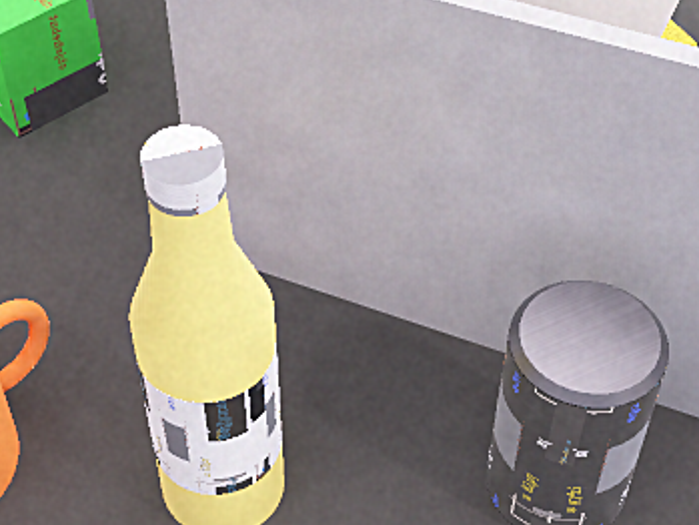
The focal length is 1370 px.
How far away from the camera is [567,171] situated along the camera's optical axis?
609 mm

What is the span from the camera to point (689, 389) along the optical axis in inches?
27.03

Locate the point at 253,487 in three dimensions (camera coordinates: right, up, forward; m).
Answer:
(-0.044, -0.103, 0.629)

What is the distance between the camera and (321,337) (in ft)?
2.393

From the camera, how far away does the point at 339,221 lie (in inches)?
27.48

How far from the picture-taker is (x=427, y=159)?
2.095 feet

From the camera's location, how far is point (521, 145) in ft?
1.996

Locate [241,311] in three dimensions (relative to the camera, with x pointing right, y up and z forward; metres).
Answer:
(-0.043, -0.019, 0.543)

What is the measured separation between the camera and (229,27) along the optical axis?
626 millimetres

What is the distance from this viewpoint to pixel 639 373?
56.8 cm

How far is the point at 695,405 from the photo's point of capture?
694 mm
